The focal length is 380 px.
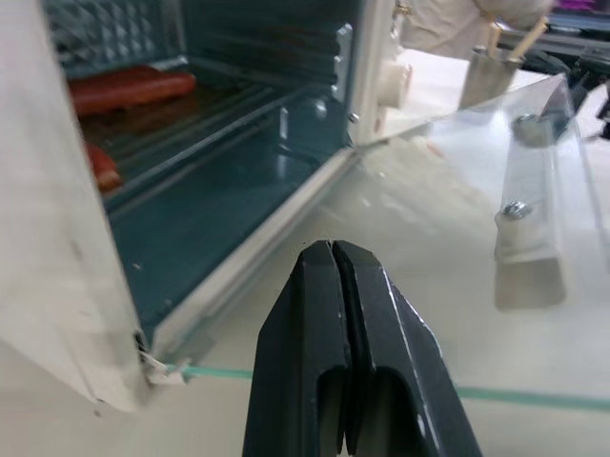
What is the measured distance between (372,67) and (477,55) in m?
0.258

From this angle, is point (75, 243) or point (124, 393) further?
point (124, 393)

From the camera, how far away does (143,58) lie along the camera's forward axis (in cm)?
37.2

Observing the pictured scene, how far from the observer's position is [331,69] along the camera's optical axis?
0.315m

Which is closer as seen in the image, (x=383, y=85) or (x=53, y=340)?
(x=53, y=340)

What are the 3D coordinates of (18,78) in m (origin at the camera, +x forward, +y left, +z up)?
(0.081, 0.063, 0.033)

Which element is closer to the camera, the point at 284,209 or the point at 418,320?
the point at 418,320

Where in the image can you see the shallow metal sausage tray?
[143, 120]

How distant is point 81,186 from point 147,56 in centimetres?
33.5

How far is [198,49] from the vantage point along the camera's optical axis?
0.385 m

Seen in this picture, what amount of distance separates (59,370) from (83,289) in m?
0.073

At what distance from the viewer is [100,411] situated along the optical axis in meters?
0.172

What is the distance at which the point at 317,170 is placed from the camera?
0.322m

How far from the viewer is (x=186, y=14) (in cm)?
38.1

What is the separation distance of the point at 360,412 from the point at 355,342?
0.012 metres

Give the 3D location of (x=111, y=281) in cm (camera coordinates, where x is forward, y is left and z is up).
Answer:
(12.1, 6.2, -1.7)

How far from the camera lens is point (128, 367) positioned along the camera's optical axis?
0.482 ft

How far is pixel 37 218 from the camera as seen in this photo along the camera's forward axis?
10.2cm
